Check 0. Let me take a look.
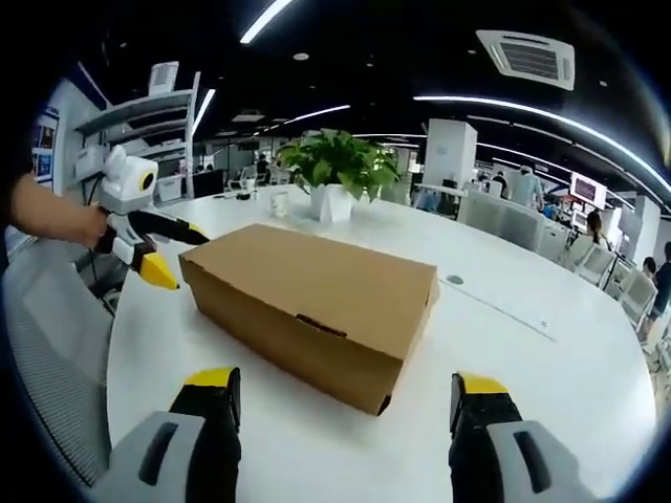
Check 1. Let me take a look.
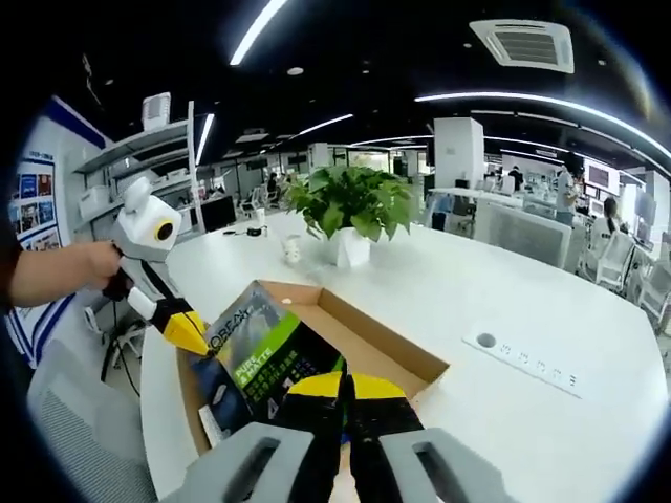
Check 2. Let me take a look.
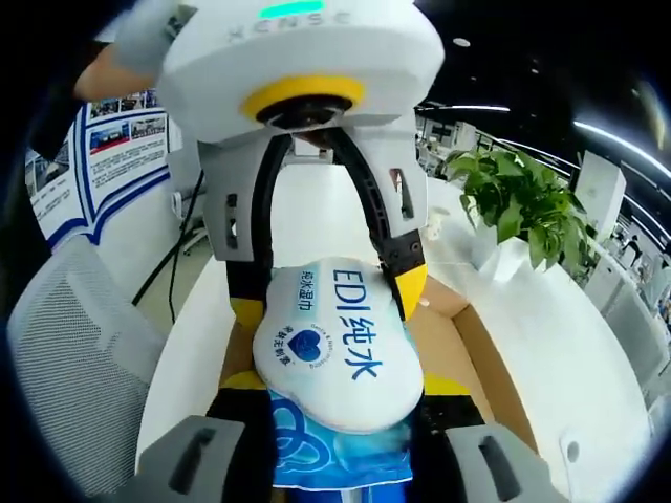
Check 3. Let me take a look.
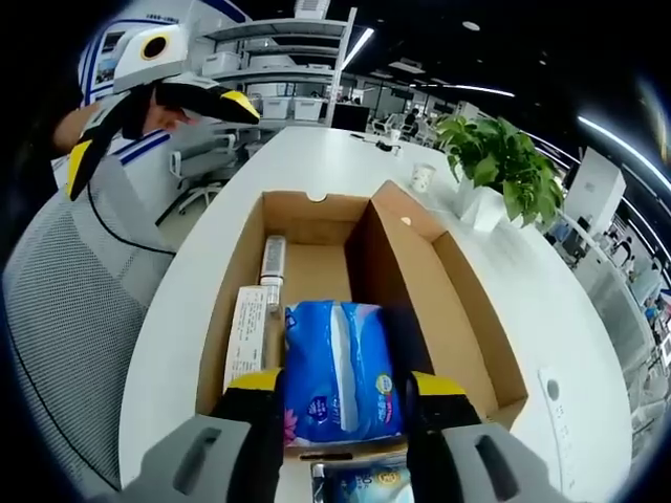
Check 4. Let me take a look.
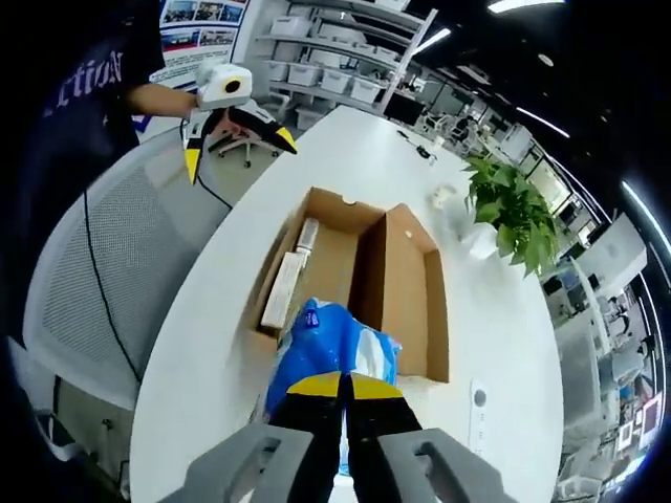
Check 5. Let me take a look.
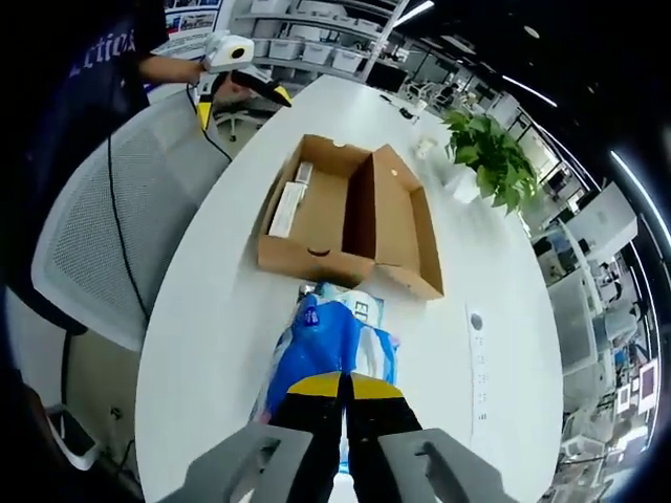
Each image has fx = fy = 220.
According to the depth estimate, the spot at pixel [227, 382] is 22.9 cm from the camera.
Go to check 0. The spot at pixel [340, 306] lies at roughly 16.8 cm from the camera.
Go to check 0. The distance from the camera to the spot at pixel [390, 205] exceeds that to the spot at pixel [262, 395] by 93.3 cm.
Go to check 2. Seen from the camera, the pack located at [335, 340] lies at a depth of 9.1 cm.
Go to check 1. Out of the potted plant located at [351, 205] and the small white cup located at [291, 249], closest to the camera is the potted plant.
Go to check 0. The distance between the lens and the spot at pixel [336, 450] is 13.8 cm.
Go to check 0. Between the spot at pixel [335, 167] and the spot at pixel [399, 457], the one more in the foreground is the spot at pixel [399, 457].
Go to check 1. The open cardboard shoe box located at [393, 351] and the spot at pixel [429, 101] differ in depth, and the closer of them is the open cardboard shoe box located at [393, 351].
